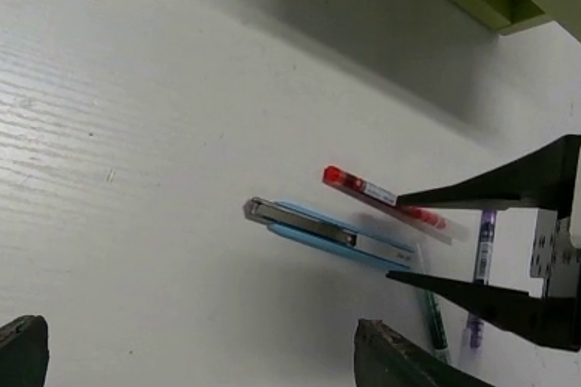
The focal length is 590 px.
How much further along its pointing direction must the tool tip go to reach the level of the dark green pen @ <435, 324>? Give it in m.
0.152 m in the pointing direction.
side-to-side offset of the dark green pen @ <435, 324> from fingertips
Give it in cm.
From here, 16.0 cm right.
